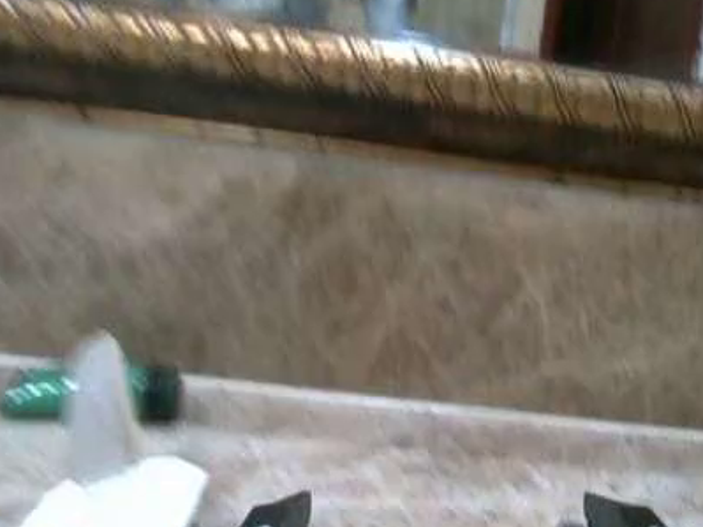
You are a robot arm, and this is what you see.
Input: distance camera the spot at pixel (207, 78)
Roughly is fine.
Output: 35 centimeters
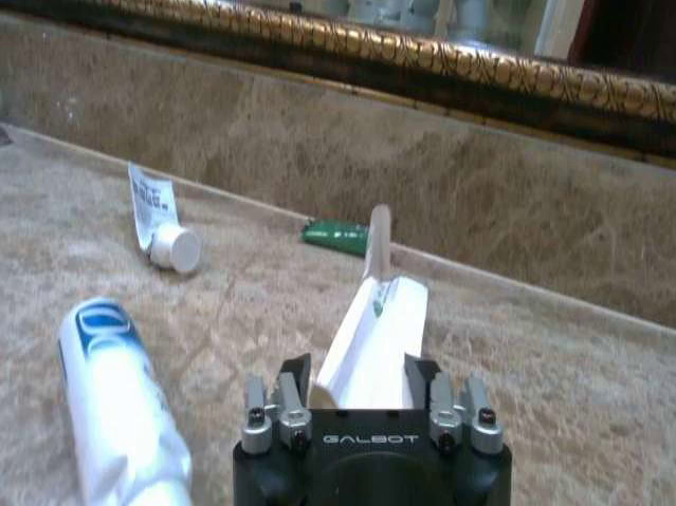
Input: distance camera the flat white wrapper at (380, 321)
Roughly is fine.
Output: 26 centimeters
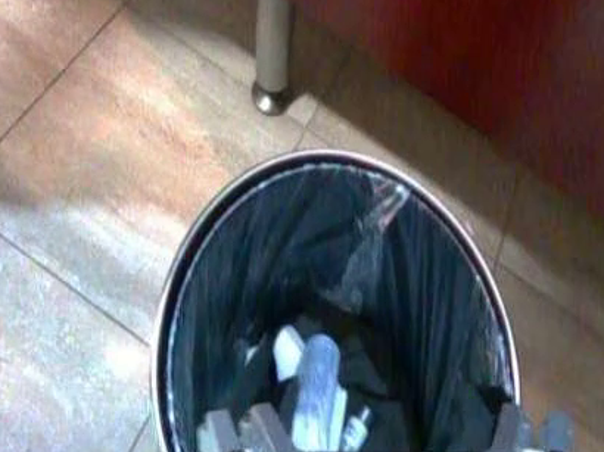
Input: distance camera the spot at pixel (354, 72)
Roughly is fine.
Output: 77 centimeters
